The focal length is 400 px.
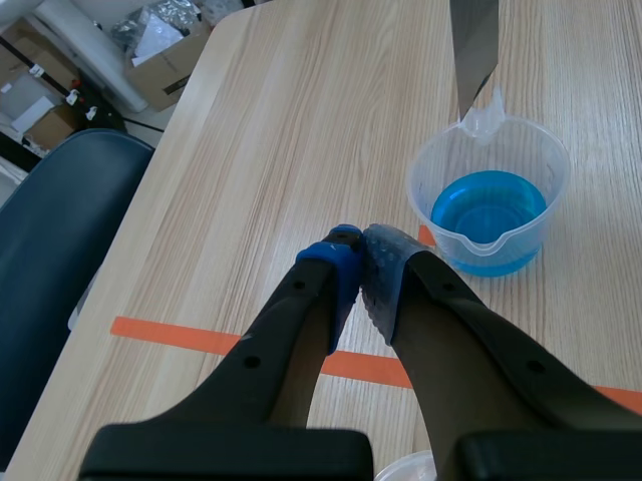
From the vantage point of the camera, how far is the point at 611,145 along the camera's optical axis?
0.308 meters

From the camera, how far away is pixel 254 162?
463 millimetres

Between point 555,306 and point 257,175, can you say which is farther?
point 257,175

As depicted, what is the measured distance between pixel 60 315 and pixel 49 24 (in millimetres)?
2019

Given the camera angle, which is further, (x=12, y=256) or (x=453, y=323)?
(x=12, y=256)

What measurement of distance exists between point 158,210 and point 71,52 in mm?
2176

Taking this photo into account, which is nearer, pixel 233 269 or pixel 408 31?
pixel 233 269

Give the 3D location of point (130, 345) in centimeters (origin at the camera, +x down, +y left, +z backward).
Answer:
(10.1, 20.0, -40.6)

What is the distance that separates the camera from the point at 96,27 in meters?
2.007

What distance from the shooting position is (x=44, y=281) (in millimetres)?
500

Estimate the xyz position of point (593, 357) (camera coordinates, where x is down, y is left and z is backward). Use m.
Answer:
(0.070, -0.172, -0.249)

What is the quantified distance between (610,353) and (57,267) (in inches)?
23.32

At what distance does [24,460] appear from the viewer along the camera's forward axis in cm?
39.0

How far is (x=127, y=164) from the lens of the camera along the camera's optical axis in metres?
0.549

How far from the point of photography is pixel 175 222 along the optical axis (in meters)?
0.469

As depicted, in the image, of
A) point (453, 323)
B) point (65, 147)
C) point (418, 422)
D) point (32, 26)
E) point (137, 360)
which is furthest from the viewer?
point (32, 26)

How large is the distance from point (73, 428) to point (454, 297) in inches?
17.28

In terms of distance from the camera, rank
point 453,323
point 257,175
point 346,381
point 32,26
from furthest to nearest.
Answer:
point 32,26, point 257,175, point 346,381, point 453,323

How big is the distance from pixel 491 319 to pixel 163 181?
1.677 feet

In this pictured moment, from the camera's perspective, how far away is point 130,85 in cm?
209.1

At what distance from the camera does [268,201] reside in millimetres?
425

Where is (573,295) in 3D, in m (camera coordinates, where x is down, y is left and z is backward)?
(0.033, -0.172, -0.270)

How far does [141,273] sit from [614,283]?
1.465ft
